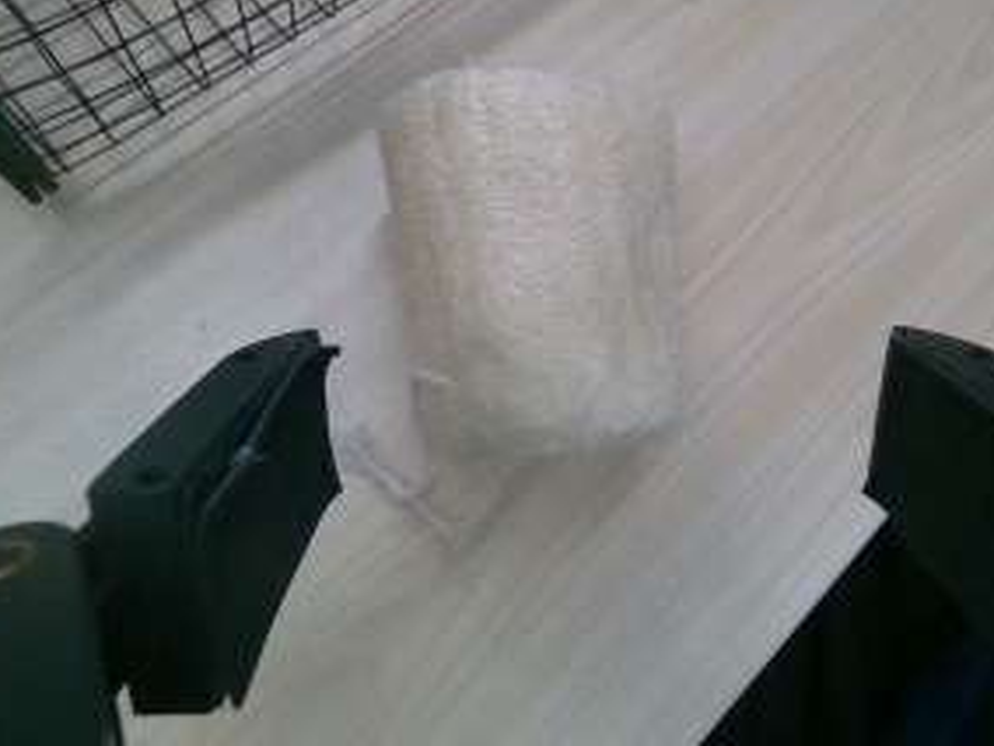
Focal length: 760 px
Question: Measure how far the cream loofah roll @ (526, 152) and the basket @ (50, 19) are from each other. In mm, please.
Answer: The basket @ (50, 19) lies at a distance from the cream loofah roll @ (526, 152) of about 135 mm.

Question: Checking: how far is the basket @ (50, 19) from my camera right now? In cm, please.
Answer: Relative to the camera, the basket @ (50, 19) sits at a depth of 18.8 cm.

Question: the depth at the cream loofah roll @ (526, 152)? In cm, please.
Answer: The distance from the camera to the cream loofah roll @ (526, 152) is 14.3 cm.

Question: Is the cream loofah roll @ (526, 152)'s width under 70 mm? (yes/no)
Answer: yes

